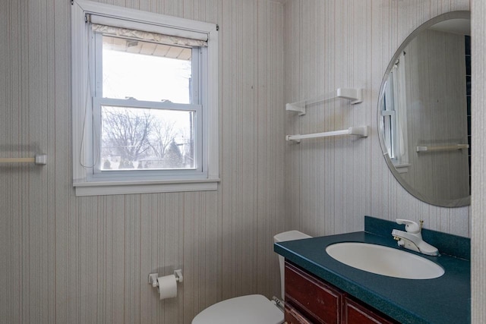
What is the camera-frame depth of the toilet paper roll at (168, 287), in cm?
181.2
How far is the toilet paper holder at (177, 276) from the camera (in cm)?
187.8
